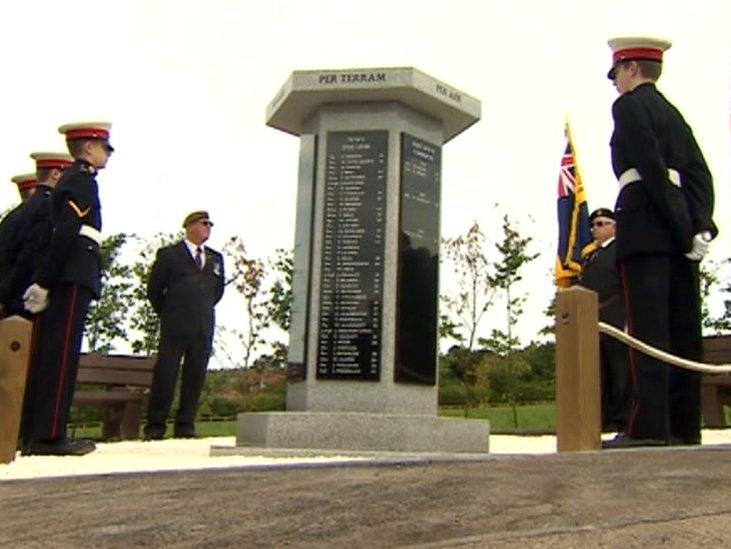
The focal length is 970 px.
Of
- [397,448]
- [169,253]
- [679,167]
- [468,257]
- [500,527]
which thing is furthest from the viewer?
[468,257]

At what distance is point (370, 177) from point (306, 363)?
1.59 metres

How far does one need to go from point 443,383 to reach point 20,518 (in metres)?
20.1

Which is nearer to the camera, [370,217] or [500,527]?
[500,527]

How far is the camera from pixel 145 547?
3244 mm

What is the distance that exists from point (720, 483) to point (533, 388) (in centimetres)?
1970

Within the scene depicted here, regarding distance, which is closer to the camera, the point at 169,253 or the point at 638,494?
the point at 638,494

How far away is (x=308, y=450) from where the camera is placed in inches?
268

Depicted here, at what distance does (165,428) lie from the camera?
10227 millimetres

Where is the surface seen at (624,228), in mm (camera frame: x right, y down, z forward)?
(1532, -272, 5680)

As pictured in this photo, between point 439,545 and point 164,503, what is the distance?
139cm

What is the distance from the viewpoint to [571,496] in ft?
12.0

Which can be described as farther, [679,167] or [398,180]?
[398,180]

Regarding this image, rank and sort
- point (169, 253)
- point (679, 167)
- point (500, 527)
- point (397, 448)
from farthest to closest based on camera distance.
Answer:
point (169, 253) > point (397, 448) > point (679, 167) > point (500, 527)

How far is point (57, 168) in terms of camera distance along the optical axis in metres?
8.40

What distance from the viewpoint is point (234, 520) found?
3.54 m

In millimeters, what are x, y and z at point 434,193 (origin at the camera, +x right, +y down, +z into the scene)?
(586, -683, 8177)

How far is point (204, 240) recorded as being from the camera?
1049 cm

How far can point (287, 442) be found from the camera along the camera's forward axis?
23.2 ft

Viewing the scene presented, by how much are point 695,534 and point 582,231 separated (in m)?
10.6

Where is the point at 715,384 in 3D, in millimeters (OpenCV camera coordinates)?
(3617, 1136, 9889)

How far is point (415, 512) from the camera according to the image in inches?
138

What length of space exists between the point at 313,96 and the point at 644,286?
3.55 meters
